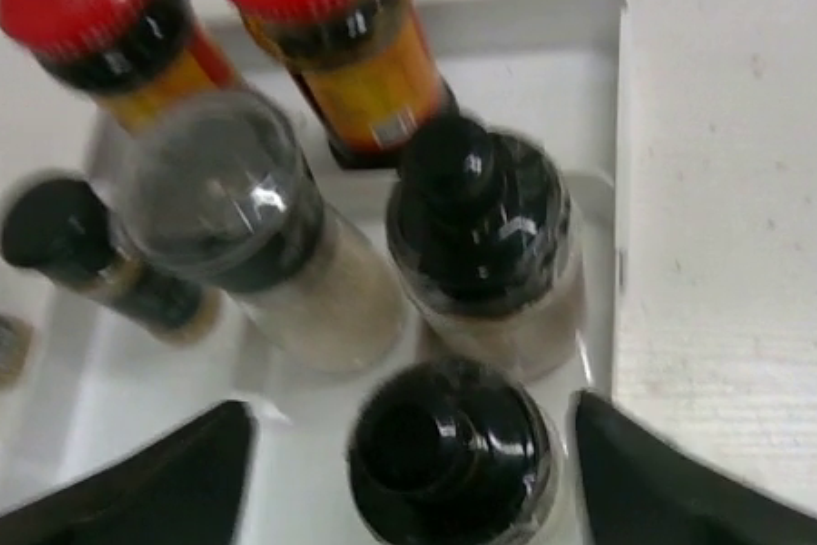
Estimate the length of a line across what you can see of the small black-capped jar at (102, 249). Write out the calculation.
Actual span ~ 10.6 cm
Edges: (7, 202), (220, 308)
Span in the image = sqrt((220 - 7)**2 + (308 - 202)**2) = 238 px
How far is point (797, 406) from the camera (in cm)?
28.5
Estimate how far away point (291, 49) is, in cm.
25.6
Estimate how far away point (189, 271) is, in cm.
21.0
